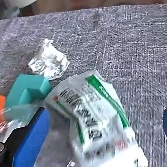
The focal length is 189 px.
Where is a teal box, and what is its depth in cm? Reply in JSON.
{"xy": [27, 91], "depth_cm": 19.7}
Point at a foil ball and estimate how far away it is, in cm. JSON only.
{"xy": [48, 60], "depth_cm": 21.3}
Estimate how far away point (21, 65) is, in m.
0.250
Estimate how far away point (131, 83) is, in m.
0.206
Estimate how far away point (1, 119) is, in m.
0.157
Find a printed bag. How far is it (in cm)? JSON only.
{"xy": [99, 118], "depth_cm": 14.3}
